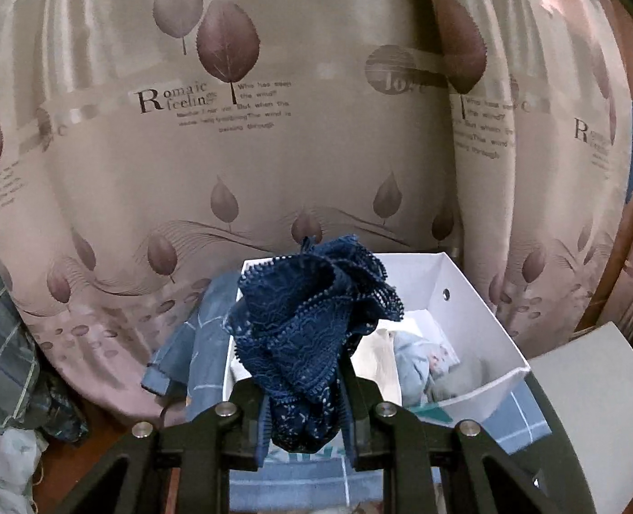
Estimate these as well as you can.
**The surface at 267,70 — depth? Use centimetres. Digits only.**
33.1

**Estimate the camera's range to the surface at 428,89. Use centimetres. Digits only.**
34.2

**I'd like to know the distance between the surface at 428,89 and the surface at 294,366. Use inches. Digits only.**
16.9

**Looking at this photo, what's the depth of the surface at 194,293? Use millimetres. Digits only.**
542

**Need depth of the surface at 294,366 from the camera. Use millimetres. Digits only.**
77

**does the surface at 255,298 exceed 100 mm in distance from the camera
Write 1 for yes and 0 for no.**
0

